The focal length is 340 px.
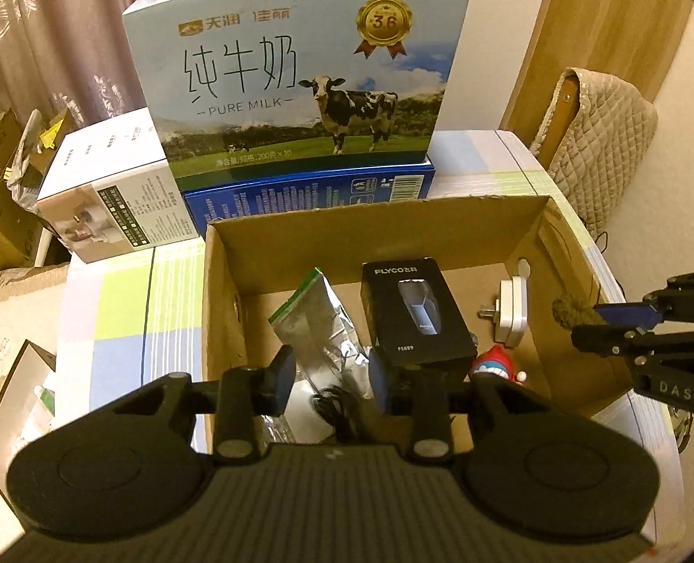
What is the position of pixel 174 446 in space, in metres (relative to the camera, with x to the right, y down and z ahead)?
(-0.034, 0.034, 0.056)

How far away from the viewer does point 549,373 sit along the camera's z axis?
0.337m

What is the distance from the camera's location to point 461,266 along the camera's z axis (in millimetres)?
406

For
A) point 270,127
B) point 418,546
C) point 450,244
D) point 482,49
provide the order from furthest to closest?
point 482,49 > point 450,244 > point 270,127 > point 418,546

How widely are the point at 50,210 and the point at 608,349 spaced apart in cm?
55.0

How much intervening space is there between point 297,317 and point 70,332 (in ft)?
1.032

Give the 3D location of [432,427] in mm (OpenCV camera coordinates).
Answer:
(19, 33, 69)

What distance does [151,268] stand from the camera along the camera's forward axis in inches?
15.11

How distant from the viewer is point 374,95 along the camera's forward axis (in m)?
0.279

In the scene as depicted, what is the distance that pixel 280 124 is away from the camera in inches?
11.25

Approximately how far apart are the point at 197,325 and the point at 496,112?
0.657 metres

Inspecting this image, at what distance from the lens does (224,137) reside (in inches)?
11.05

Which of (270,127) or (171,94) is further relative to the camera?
(270,127)

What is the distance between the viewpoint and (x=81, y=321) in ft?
1.097

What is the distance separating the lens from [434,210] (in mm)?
300

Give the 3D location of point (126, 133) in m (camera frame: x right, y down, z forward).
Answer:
(-0.266, -0.178, 0.313)

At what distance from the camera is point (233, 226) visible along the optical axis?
26.6 centimetres

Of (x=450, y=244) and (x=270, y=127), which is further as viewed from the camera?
(x=450, y=244)

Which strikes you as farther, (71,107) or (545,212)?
(71,107)

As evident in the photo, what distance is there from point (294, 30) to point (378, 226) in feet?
0.620

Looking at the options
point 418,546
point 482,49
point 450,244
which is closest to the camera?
point 418,546

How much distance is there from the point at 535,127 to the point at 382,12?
1.786ft

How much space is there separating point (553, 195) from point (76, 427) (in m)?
0.656
